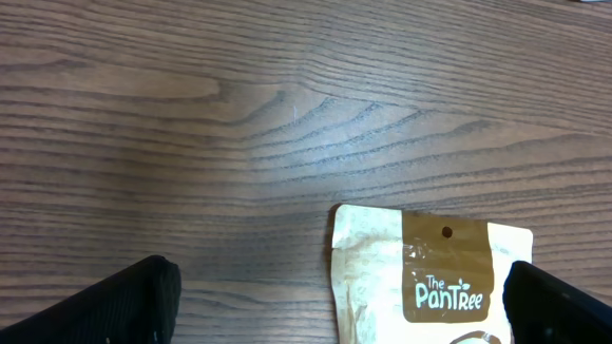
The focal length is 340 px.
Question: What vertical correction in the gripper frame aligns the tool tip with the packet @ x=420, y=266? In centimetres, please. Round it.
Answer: Move 8 cm down.

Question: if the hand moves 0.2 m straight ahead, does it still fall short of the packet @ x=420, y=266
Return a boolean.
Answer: False

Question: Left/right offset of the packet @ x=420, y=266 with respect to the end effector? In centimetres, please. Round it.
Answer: 5 cm to the right, more or less.

